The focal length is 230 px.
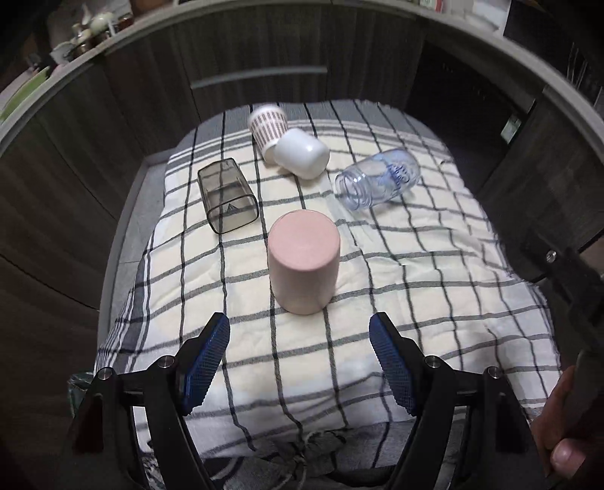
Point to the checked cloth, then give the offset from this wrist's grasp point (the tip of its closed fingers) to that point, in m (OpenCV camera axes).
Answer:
(415, 271), offset (0.155, -0.014, 0.151)

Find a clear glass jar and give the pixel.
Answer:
(379, 181)

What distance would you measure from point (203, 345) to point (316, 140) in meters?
0.318

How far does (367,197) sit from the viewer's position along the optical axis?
0.945 feet

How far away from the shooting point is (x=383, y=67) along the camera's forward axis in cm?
72.1

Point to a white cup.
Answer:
[302, 157]

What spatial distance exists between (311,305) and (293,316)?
0.037m

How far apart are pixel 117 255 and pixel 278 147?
92.8 cm

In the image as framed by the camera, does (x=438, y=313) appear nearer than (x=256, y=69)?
Yes

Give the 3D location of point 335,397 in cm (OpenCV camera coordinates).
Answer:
(4.0, 15.8, 22.1)

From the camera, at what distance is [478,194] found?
1.911ft

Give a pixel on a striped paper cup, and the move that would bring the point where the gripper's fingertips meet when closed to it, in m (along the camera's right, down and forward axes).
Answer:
[267, 126], offset (-0.051, -0.246, 0.203)

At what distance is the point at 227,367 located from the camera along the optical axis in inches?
9.08

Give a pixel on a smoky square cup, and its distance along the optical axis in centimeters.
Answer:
[226, 196], 26.7 centimeters

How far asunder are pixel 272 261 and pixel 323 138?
0.322m

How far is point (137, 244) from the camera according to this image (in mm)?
867

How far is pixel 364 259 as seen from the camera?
0.941 feet

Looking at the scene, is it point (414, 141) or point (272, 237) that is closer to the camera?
point (272, 237)

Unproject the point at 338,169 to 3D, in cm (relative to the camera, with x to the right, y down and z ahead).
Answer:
(6.5, -14.5, 36.7)

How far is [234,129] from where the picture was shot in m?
0.425

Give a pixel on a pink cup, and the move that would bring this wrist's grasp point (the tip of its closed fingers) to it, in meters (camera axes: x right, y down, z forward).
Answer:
(303,261), offset (0.003, -0.030, 0.043)

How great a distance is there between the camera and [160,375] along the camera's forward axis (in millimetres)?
63

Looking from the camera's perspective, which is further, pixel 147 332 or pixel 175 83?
pixel 175 83
